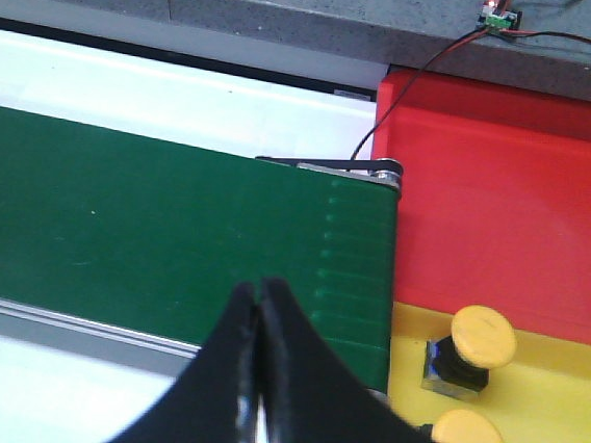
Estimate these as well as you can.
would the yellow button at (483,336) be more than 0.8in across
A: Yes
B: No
A
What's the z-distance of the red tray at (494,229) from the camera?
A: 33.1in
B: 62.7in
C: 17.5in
C
